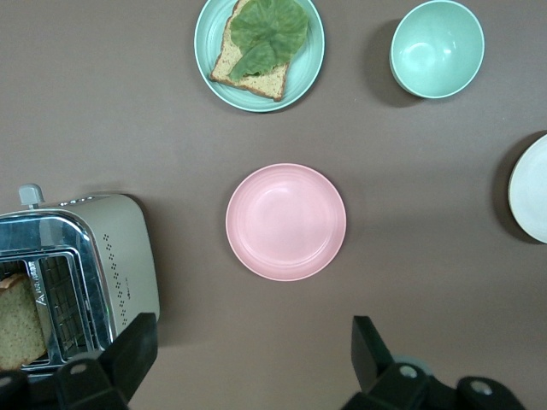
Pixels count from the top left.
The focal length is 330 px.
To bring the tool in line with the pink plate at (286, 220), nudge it right.
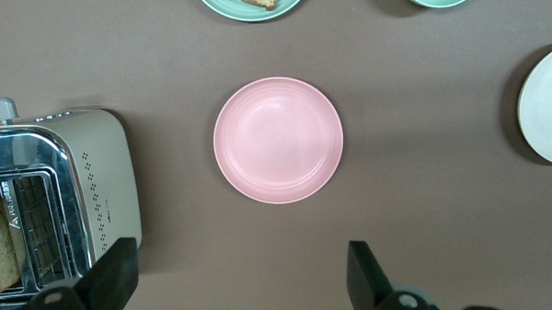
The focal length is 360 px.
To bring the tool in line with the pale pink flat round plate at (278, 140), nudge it right.
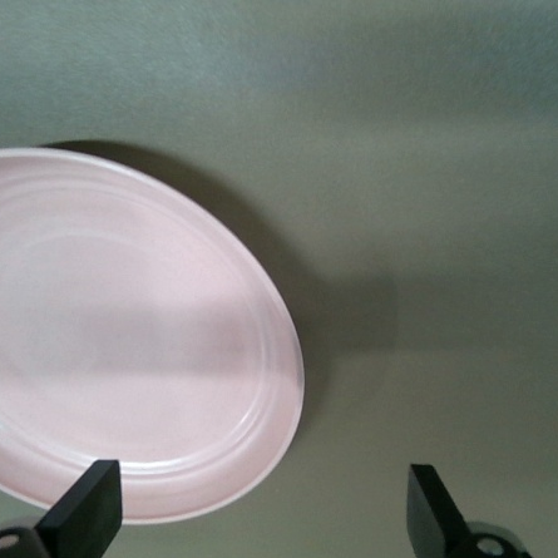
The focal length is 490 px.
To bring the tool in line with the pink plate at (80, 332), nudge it left.
